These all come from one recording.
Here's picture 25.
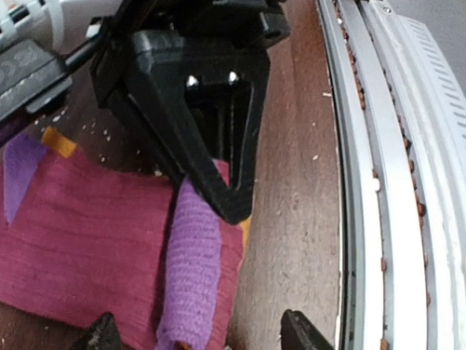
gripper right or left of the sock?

Right.

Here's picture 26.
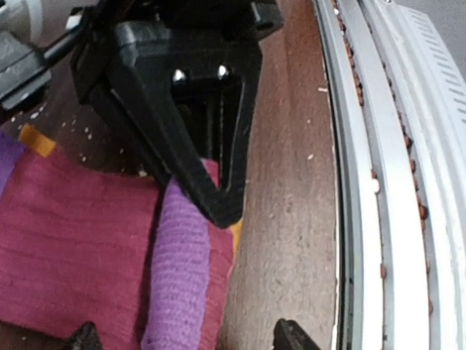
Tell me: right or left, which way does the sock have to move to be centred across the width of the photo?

Right.

